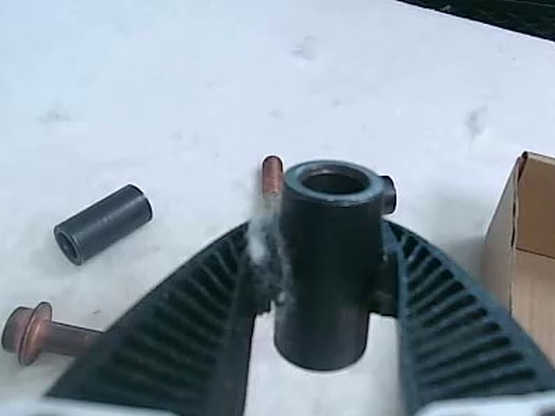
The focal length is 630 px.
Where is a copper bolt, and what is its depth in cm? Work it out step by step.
Position in the image: (31, 333)
Opposite edges: (45, 303), (53, 351)
Size in pixels = √((53 − 45)² + (351 − 303)²) = 49 px
True size ≈ 1.6 cm
Distance from the camera = focal length × true size ÷ size in pixels = 630 × 1.6 ÷ 49 = 20.6 cm
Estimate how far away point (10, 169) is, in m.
0.28
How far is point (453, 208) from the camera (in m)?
0.31
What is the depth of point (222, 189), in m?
0.29
